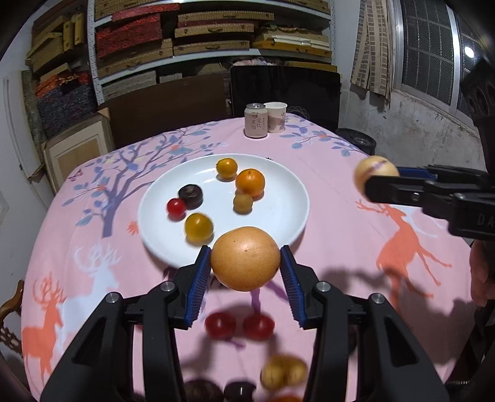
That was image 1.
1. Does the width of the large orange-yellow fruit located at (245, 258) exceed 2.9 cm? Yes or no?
yes
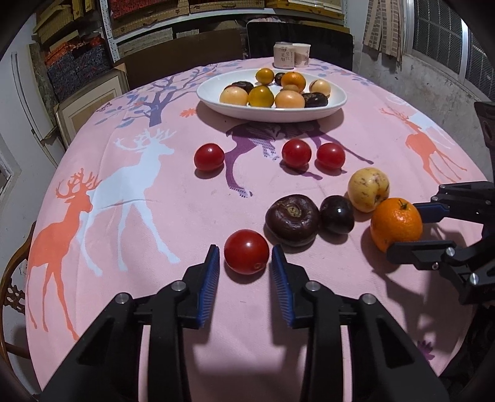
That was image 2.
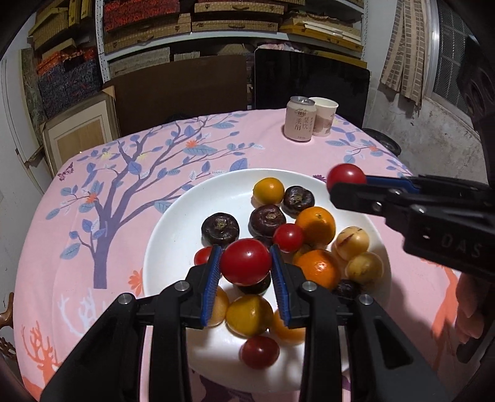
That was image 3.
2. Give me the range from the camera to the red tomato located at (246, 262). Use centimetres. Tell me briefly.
Looks like 10.1 cm.
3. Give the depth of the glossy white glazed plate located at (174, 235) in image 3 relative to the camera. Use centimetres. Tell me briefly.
Estimated at 19.5 cm.
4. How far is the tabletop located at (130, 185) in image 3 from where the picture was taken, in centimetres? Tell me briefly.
Maybe 28.2 cm.
